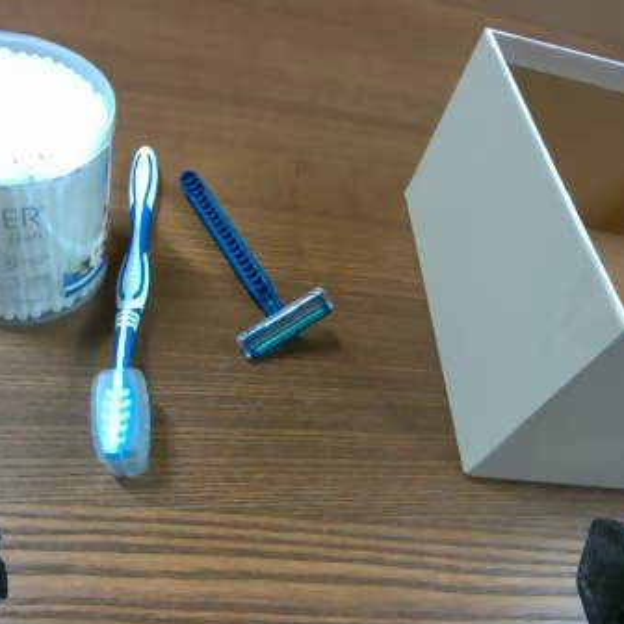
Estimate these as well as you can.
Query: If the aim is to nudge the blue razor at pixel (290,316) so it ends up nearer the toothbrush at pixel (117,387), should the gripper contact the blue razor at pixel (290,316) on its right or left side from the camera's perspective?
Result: right
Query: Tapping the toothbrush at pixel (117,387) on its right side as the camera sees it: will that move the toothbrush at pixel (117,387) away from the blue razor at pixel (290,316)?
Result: yes
